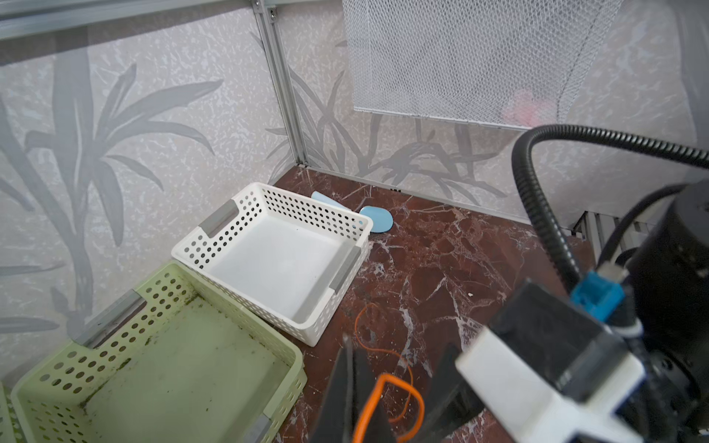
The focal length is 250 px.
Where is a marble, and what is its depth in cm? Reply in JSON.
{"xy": [444, 268], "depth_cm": 45.2}
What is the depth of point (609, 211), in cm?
49.2
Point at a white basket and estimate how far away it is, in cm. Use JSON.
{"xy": [281, 248], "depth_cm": 51.5}
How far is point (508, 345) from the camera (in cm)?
9.1
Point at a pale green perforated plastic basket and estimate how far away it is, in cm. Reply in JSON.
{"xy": [195, 373], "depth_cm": 36.4}
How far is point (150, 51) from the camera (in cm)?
41.6
